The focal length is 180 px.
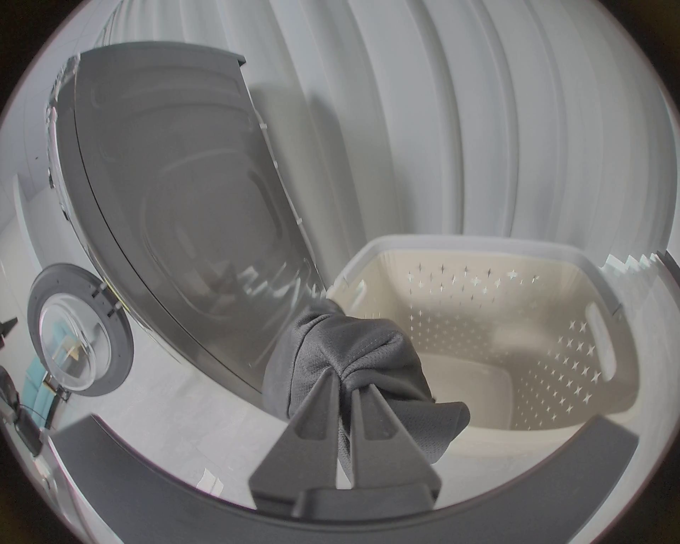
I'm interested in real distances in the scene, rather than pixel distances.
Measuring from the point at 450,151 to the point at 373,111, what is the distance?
0.23 m

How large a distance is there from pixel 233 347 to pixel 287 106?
0.64 m

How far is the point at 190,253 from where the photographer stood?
0.21 meters

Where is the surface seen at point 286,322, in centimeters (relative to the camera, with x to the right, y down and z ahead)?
(-12.6, 11.8, 41.0)

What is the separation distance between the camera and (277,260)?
396 mm

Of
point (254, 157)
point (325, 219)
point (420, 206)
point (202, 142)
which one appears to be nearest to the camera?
point (202, 142)

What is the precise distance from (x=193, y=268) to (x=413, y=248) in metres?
0.35

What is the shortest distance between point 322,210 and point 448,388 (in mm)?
643

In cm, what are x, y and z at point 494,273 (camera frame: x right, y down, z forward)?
(25.4, 0.3, 24.9)

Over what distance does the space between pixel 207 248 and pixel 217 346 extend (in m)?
0.15

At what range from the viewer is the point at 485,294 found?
27.4 centimetres

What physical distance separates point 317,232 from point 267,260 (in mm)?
263

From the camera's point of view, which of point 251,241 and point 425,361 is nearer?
point 251,241

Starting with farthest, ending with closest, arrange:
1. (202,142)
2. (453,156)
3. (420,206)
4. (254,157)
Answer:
(420,206)
(453,156)
(254,157)
(202,142)

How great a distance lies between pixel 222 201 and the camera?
10.36 inches

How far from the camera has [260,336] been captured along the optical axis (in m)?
0.33

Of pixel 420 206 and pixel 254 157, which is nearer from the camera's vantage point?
pixel 254 157

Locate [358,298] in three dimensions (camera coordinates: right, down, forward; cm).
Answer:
(2.8, 4.3, 29.4)

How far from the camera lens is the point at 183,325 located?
196mm

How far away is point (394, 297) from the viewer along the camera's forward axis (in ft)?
1.19

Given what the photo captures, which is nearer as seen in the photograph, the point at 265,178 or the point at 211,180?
the point at 211,180

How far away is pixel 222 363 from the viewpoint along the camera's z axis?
0.798 feet

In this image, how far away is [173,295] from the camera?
0.19 meters
